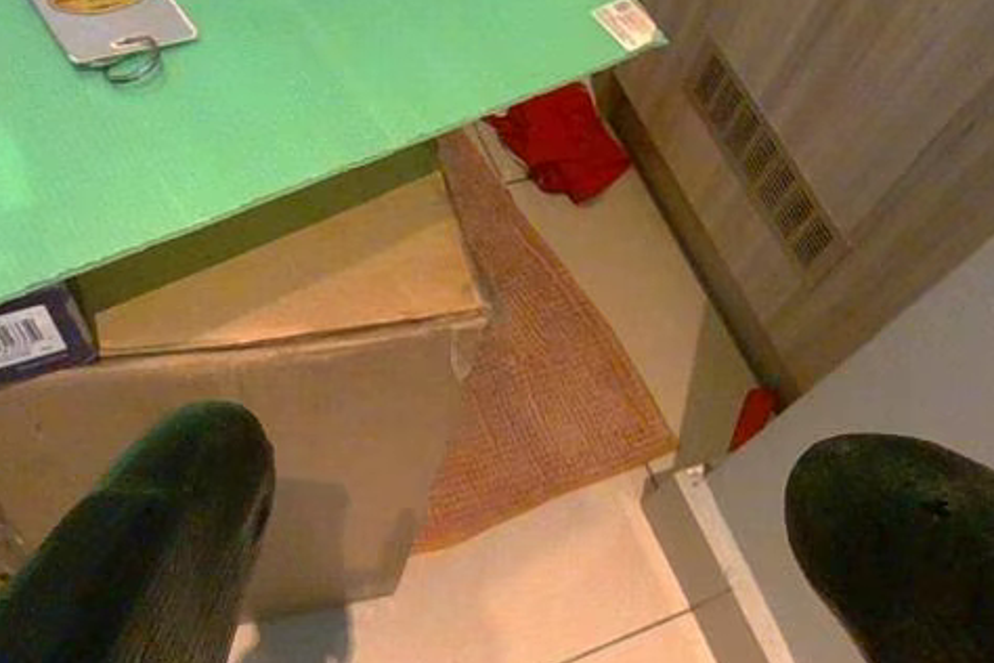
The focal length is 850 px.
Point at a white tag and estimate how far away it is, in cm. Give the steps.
Position in the image: (630, 24)
Opposite edges: (609, 2), (649, 43)
Size in the image = √((649 − 609)² + (43 − 2)²) = 57 px
Physical size ≈ 2.6 cm
Depth = focal length × physical size / size in the image = 850 × 2.6 / 57 = 38.8 cm
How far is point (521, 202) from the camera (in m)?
0.99
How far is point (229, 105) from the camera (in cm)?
31.7
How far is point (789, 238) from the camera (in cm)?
81.1
